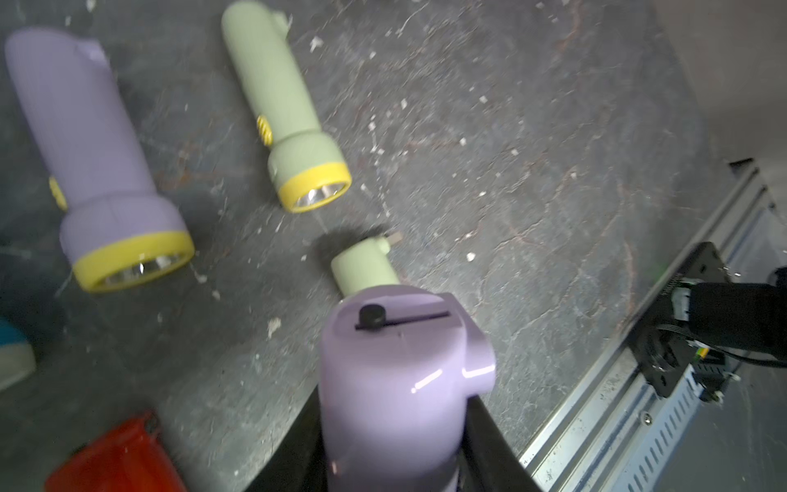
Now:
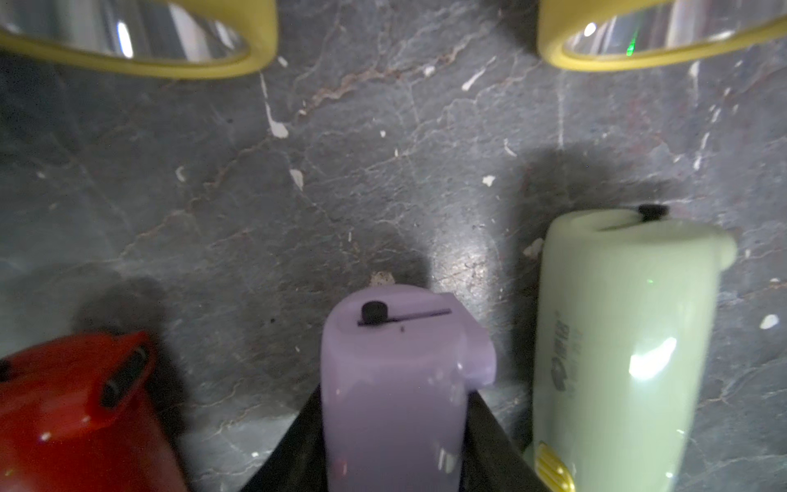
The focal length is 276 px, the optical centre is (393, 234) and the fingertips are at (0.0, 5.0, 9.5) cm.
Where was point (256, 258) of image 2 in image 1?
[206, 341]
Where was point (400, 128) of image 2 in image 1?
[256, 255]
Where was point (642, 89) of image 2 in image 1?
[348, 201]
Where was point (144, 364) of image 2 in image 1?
[156, 425]
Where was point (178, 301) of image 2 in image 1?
[168, 385]
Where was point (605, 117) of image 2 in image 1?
[339, 215]
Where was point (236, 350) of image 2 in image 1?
[207, 400]
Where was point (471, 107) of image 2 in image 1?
[282, 235]
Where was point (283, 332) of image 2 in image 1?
[231, 376]
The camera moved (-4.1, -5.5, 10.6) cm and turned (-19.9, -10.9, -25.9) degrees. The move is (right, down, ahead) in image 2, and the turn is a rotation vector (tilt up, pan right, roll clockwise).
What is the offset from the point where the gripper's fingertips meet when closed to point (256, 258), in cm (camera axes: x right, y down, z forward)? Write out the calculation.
In image 1: (206, 341)
Lens distortion: small, but non-square pixels can throw off triangulation
Depth ≈ 8.3 cm
Right of the camera = (x − centre x) × depth ÷ focal length = (256 − 393) × 8.3 ÷ 276 = -4.1 cm
Down from the camera = (y − centre y) × depth ÷ focal length = (258 − 234) × 8.3 ÷ 276 = 0.7 cm
From the fingertips = (right, down, depth) − fingertips = (-4.1, 0.7, 8.3) − (0.0, 5.0, 9.5) = (-4.1, -4.3, -1.2) cm
Between the fingers? no
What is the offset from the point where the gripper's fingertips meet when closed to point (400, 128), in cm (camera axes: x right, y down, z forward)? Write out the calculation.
In image 1: (256, 255)
Lens distortion: small
Without the rotation = (256, 255) rotated by (19.9, 10.9, 25.9) degrees = (334, 111)
Disparity in x = 334 − 400 = -66 px
Pixels from centre = 334 − 393 = -59 px
Depth = (focal length × move right − pixels from centre × move ahead) ÷ disparity = (276 × (-4.1) − (-59) × 10.6) ÷ (-66) = (-1131.6 − (-625.4)) ÷ (-66) = -506.2 ÷ (-66) = 7.7 cm
Right of the camera = (x − centre x) × depth ÷ focal length = (400 − 393) × 7.7 ÷ 276 = 0.2 cm
Down from the camera = (y − centre y) × depth ÷ focal length = (128 − 234) × 7.7 ÷ 276 = -3.0 cm
From the fingertips = (right, down, depth) − fingertips = (0.2, -3.0, 7.7) − (0.0, 5.0, 9.5) = (0.2, -8.0, -1.8) cm
Between the fingers? no
